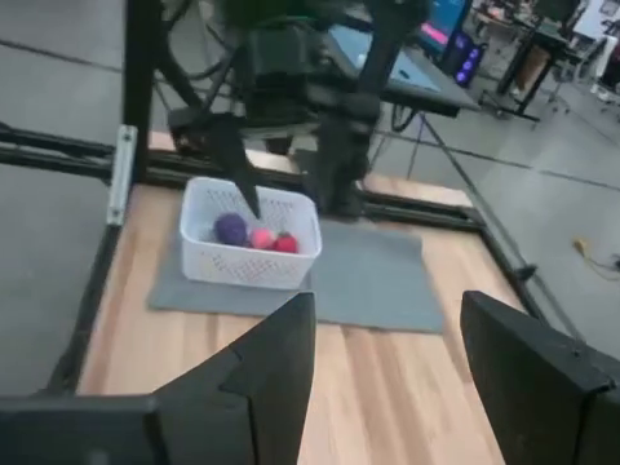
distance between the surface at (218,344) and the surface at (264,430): 50.8 centimeters
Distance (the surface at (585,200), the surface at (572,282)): 150.3 centimeters
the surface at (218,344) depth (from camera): 54.6 centimeters
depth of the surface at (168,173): 75.5 centimeters
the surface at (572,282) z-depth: 258.4 centimeters
